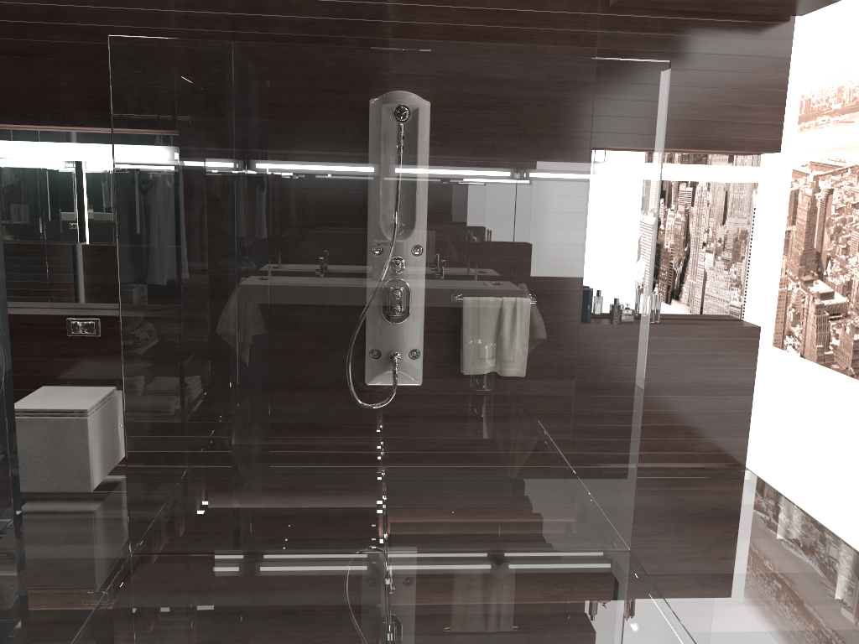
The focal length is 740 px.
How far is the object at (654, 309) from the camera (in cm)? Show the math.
Edges: (655, 290), (654, 323)
Real size ~ 17.5 cm
Size in pixels = sqrt((655 - 654)**2 + (323 - 290)**2) = 33 px
Depth = focal length * real size / size in pixels = 740 * 17.5 / 33 = 392.4 cm
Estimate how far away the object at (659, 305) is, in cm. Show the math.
Edges: (659, 290), (658, 323)
Real size ~ 17.6 cm
Size in pixels = sqrt((659 - 658)**2 + (323 - 290)**2) = 33 px
Depth = focal length * real size / size in pixels = 740 * 17.6 / 33 = 394.7 cm
